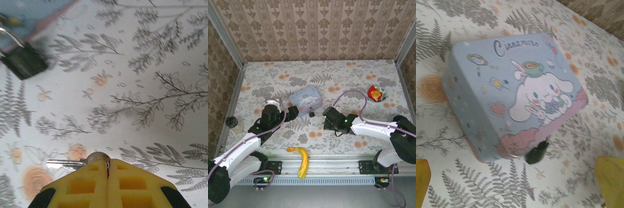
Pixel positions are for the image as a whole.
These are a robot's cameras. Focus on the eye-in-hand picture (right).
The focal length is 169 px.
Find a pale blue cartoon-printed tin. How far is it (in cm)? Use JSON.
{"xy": [511, 91], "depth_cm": 18.2}
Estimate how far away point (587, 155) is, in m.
0.319
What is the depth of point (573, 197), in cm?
26.4
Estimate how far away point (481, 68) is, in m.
0.171
